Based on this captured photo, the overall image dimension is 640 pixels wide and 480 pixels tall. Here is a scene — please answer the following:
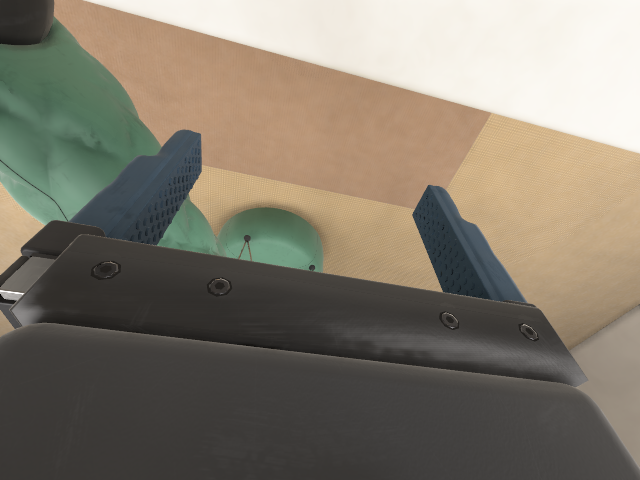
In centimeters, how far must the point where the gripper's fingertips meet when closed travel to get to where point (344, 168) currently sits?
113.0

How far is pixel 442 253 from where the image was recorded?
129 millimetres

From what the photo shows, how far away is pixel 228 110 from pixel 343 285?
117.9 cm

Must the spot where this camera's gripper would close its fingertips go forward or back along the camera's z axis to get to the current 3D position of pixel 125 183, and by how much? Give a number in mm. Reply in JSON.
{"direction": "back", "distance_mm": 54}

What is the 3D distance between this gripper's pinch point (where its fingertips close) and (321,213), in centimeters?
125.6

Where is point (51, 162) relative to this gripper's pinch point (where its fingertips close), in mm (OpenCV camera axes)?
(-139, -9, 7)

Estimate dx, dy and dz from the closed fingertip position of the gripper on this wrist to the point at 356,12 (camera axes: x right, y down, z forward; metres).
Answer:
(0.037, -0.189, 0.140)

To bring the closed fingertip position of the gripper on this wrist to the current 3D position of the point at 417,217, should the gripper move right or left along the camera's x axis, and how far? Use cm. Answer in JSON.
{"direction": "right", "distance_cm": 5.2}

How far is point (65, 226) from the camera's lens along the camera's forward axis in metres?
0.073

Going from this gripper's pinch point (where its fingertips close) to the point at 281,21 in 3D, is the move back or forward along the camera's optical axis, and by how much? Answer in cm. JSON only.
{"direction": "forward", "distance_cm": 14.4}

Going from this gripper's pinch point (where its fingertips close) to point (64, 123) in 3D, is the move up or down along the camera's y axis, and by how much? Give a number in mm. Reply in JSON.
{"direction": "up", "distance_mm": 28}

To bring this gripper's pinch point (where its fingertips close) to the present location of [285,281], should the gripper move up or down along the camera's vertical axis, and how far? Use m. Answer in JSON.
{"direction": "down", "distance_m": 0.040}

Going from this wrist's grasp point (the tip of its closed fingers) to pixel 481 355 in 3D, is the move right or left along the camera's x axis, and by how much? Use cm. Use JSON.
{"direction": "right", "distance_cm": 3.5}

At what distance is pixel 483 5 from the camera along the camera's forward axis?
11.30 inches

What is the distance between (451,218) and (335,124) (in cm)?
108.1

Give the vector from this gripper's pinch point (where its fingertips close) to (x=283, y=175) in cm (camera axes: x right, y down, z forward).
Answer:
(-15.3, -24.1, 111.3)

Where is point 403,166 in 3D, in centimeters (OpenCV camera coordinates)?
(34.6, -30.5, 123.9)

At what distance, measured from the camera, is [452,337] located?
0.064 meters

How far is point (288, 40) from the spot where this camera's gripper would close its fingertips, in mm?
233
